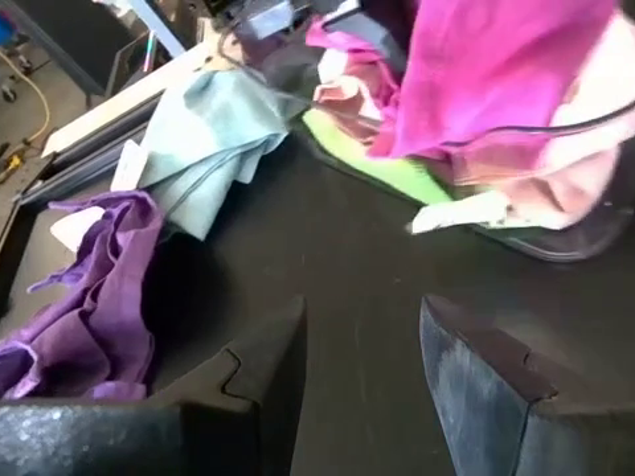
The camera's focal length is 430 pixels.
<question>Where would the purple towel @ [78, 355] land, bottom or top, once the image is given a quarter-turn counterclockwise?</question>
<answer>Bottom.</answer>
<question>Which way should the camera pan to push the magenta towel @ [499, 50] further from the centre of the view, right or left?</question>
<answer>Left.</answer>
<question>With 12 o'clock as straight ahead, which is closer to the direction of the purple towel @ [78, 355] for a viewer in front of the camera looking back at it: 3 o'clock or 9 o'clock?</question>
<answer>3 o'clock.</answer>
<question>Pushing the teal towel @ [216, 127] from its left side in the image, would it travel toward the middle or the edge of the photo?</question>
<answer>The middle.</answer>
